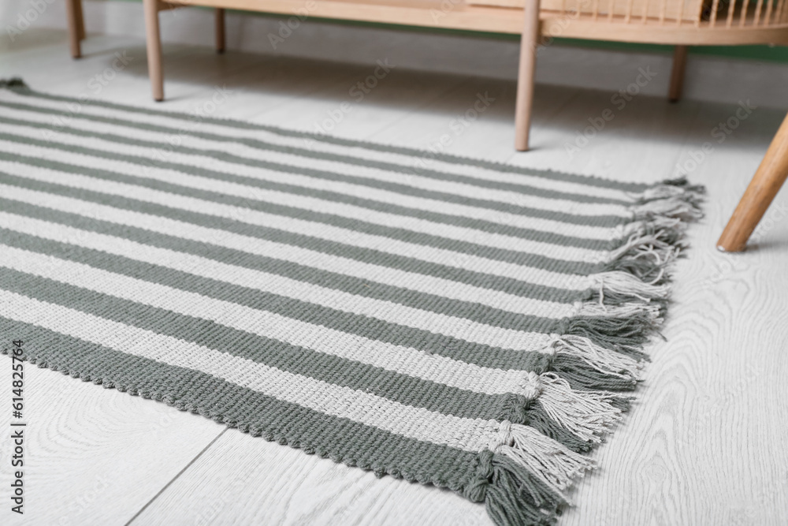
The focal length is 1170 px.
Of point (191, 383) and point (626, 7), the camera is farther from point (626, 7).
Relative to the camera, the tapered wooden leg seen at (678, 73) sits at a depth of 2.70 m.
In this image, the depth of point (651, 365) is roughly 1.70 m.
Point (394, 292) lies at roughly 1.82 m from the camera.
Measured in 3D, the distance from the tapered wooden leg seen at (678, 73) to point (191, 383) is 1.54 m.
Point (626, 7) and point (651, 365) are 0.90 m apart.
